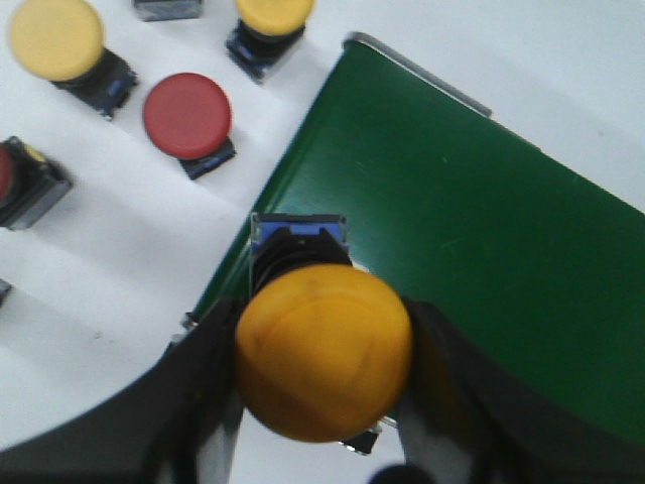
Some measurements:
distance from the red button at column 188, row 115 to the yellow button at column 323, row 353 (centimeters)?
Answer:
approx. 15.1 cm
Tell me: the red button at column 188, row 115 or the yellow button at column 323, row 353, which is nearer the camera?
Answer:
the yellow button
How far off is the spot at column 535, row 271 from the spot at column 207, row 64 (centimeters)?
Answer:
approx. 21.6 cm
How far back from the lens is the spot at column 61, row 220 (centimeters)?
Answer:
approx. 27.7 cm
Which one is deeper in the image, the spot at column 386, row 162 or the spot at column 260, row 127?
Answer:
the spot at column 260, row 127
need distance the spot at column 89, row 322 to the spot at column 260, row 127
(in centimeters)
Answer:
approx. 14.7 cm
